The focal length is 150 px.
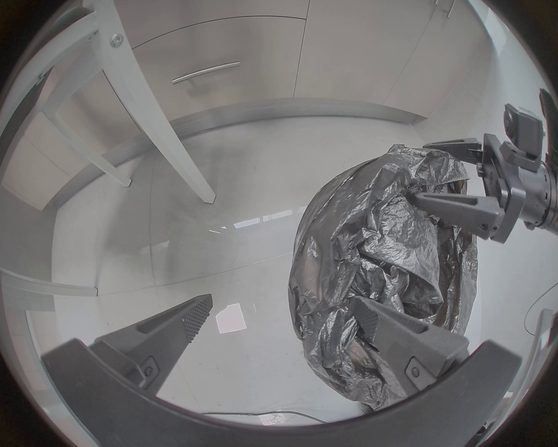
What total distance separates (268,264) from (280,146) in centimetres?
35.0

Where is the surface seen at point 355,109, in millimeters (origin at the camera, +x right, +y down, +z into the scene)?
(311, -471, 482)

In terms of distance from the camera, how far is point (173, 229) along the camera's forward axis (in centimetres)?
33.3

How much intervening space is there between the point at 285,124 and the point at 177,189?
413 millimetres

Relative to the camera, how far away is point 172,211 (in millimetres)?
346

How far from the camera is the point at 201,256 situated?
0.322 m

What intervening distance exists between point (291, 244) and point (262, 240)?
6.7 centimetres

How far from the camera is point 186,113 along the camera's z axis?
1.024ft

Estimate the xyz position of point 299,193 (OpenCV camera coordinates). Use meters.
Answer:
(0.052, -0.080, 0.392)

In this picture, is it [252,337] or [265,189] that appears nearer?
[252,337]

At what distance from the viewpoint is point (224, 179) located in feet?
1.267

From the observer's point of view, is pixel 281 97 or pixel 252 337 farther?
pixel 281 97

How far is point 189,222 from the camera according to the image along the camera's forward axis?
343mm

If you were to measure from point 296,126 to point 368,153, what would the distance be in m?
0.281

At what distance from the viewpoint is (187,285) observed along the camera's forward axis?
11.80 inches

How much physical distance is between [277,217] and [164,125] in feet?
0.954

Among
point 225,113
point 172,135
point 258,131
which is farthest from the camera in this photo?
point 258,131

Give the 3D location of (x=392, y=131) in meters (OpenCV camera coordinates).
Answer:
(0.551, -0.451, 0.555)

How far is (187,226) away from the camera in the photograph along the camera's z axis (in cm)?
33.9

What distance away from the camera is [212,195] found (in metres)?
0.349

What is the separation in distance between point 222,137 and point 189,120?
0.119m

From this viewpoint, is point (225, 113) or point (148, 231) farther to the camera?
point (225, 113)

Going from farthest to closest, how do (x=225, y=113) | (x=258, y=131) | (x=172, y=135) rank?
(x=258, y=131), (x=225, y=113), (x=172, y=135)
